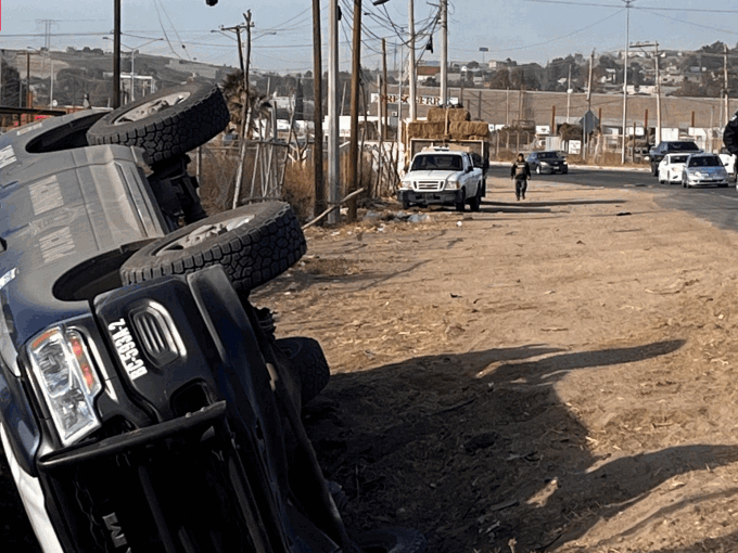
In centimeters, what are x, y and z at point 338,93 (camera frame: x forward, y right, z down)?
(3322, -72, -432)

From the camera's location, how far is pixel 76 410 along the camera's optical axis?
5657 millimetres

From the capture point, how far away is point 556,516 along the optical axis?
25.5 ft

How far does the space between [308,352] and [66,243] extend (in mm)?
3035

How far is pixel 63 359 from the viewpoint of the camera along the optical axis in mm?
5737

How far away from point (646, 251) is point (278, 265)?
511 inches

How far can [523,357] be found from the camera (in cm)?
1126

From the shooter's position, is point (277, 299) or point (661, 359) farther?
point (277, 299)

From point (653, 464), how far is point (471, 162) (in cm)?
3005

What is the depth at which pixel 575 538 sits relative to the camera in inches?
287

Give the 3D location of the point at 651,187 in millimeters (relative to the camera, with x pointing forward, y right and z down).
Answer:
(51743, 10578, -3363)

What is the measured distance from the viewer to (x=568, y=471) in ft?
27.6

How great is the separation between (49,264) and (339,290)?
1056 centimetres

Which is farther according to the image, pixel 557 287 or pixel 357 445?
pixel 557 287

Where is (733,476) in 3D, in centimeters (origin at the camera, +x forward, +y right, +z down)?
(759, 202, 111)

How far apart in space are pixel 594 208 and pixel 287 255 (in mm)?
29985

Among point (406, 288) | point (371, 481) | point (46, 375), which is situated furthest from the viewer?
point (406, 288)

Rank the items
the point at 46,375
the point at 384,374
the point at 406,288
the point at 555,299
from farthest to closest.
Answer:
the point at 406,288 > the point at 555,299 > the point at 384,374 > the point at 46,375

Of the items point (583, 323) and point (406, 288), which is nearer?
point (583, 323)

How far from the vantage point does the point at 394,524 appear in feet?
27.9

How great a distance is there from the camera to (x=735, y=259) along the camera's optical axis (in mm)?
14928

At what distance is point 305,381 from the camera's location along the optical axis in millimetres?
9343

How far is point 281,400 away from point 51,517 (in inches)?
45.6
